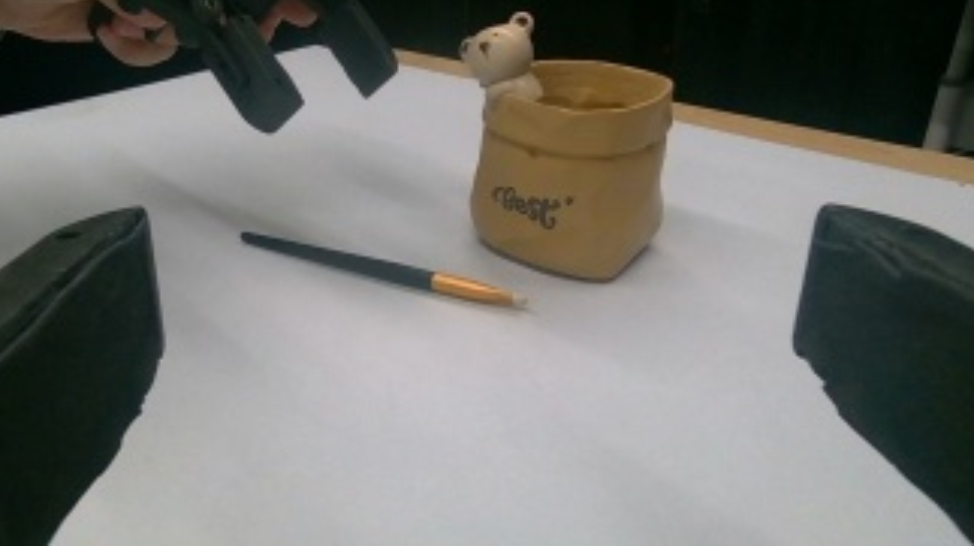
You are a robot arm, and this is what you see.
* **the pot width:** 77 mm
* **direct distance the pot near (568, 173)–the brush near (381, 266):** 91 mm
